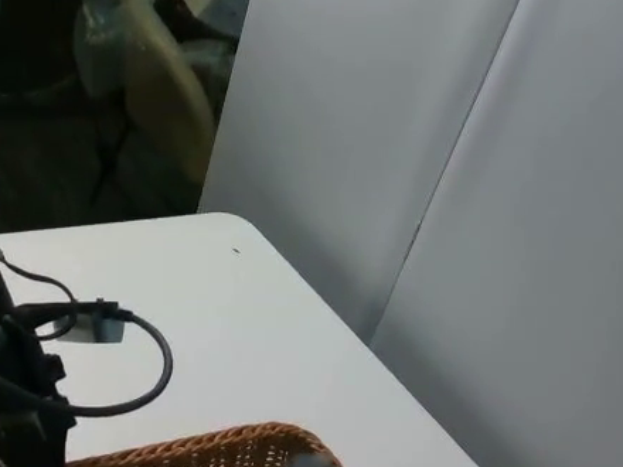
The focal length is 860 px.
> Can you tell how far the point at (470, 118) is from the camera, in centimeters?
The depth is 86.9 centimeters.
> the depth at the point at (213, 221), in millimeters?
Estimated at 1068 millimeters.
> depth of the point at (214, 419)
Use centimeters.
Roughly 77.8 centimeters.
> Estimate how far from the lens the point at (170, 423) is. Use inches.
Approximately 29.8 inches.
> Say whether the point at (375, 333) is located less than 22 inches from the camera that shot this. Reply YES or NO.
NO
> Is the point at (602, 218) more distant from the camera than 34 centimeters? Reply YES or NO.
YES
